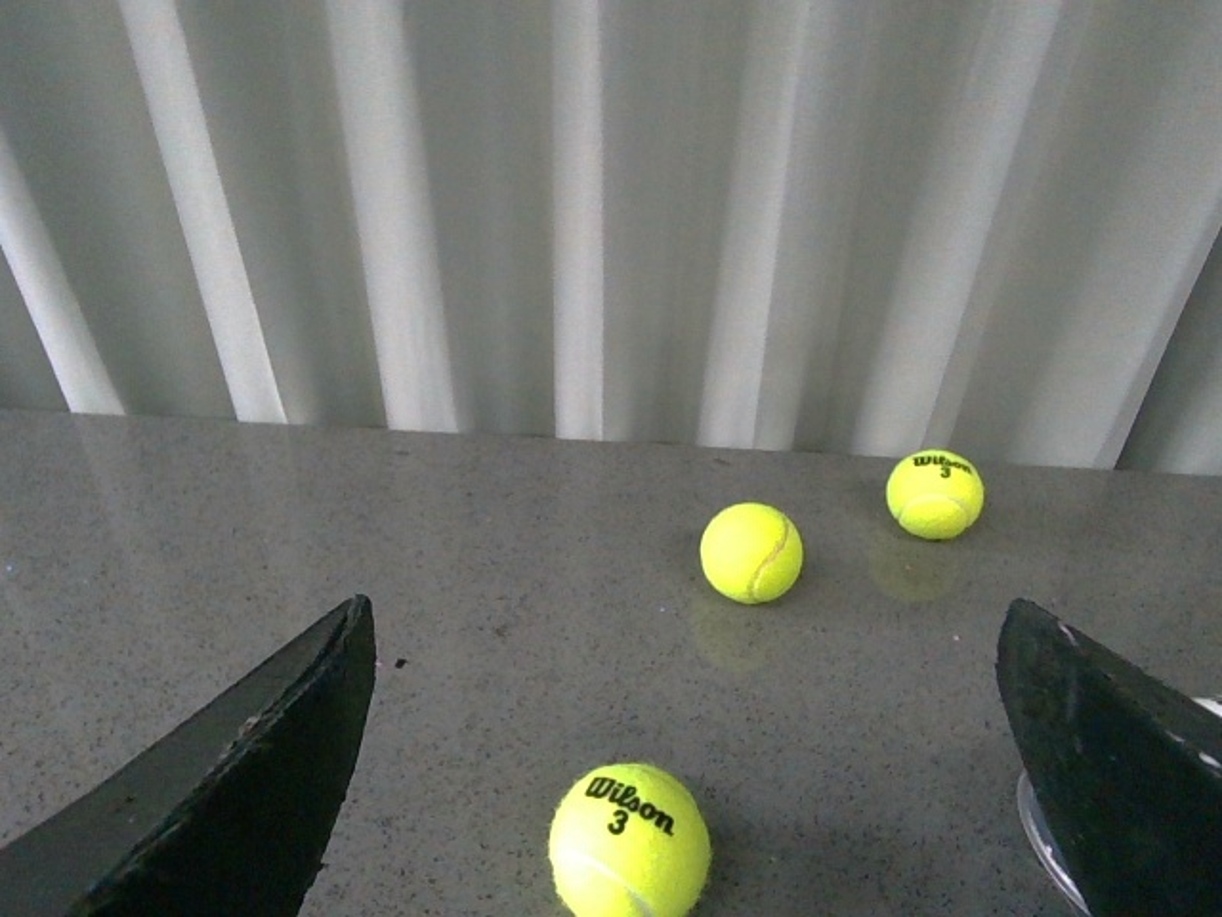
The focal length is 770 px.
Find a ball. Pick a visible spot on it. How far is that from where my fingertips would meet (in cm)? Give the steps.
Where the fingertips would meet: at (676, 630), depth ≈ 10.2 cm
Ball: at (631, 851), depth ≈ 29.8 cm
Forward = object depth - fingertip depth = 29.8 - 10.2 = 19.6 cm
Right of the fingertips ≈ -0.1 cm
Down from the fingertips ≈ 12.8 cm
Straight-line distance = √(forward² + right² + down²) = √(19.6² + (-0.1)² + 12.8²) = 23.4 cm
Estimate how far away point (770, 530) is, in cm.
48.2
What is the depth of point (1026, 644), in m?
0.09
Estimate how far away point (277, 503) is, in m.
0.59
